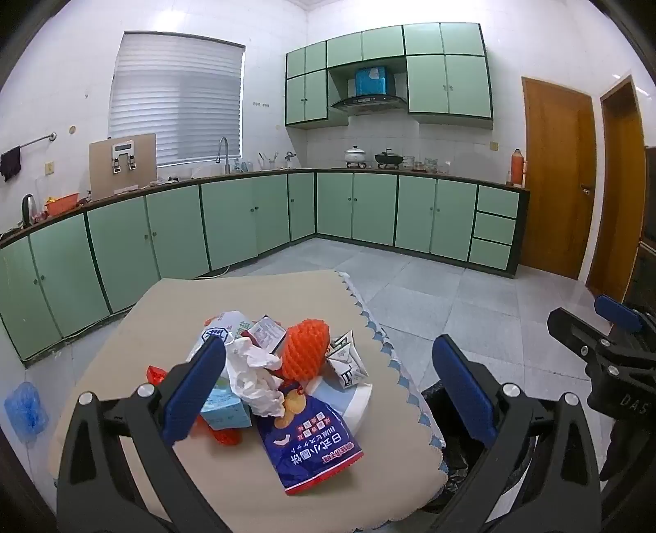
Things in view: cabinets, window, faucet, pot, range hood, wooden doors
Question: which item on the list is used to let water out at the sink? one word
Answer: Faucet

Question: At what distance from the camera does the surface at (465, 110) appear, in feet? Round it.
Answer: 5

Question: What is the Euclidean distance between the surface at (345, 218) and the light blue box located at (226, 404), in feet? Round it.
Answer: 8

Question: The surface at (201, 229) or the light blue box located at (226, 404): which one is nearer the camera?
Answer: light blue box located at (226, 404)

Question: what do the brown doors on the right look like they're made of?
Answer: They look like they're made of wood.

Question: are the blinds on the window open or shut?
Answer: shut

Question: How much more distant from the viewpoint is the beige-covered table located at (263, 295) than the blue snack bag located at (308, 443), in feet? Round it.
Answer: 1

